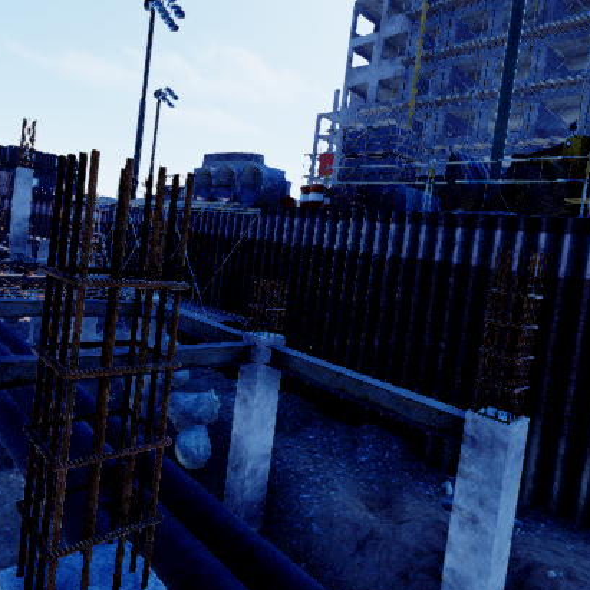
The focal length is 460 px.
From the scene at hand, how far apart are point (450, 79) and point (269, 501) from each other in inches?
1483

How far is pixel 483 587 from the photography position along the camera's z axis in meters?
5.68

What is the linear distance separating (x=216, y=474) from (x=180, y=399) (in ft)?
8.30

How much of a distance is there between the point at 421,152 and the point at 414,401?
3622 centimetres

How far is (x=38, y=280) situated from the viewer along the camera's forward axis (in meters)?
15.8

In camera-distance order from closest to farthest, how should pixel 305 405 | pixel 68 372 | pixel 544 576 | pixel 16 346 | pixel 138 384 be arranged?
pixel 68 372
pixel 138 384
pixel 544 576
pixel 305 405
pixel 16 346

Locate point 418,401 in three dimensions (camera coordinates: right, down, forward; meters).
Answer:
(1.83, 1.54, 6.60)

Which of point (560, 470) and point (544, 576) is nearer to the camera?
point (544, 576)

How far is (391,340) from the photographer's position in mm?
12183

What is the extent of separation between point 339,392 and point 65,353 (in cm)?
607

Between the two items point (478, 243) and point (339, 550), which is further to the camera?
point (478, 243)

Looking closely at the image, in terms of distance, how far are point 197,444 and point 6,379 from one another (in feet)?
20.1

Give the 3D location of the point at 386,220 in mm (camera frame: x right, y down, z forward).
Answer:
(2624, -2098, 12504)

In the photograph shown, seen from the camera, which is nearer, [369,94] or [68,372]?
[68,372]

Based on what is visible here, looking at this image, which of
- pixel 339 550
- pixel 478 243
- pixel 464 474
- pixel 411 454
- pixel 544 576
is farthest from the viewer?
pixel 411 454

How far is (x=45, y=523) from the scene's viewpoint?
230cm

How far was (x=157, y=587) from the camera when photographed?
8.32 ft

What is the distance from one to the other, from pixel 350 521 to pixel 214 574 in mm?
3507

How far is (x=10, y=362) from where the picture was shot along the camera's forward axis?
662 cm

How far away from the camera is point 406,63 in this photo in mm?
39483

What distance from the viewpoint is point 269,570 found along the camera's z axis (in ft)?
22.9

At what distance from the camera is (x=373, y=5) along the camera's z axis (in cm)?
4493

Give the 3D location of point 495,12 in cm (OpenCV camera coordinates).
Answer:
(1605, -2248, 3390)
